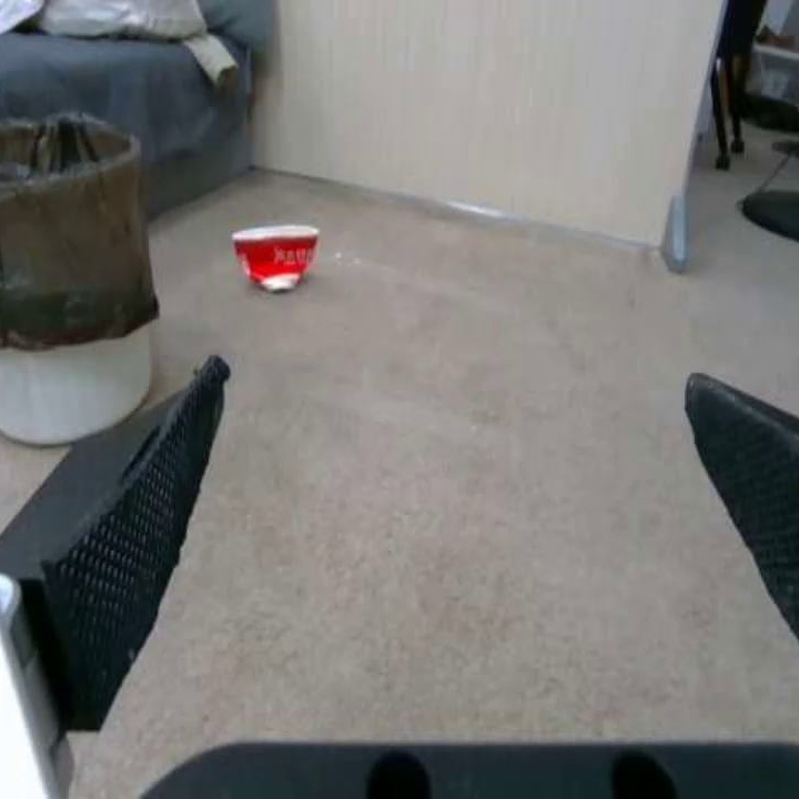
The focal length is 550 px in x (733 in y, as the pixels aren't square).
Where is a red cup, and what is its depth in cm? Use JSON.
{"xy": [276, 253], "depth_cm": 101.1}
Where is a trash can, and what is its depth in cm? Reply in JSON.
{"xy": [28, 242], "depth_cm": 55.6}
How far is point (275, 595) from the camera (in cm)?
52.7
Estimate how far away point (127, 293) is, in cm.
63.8
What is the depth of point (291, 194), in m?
1.466
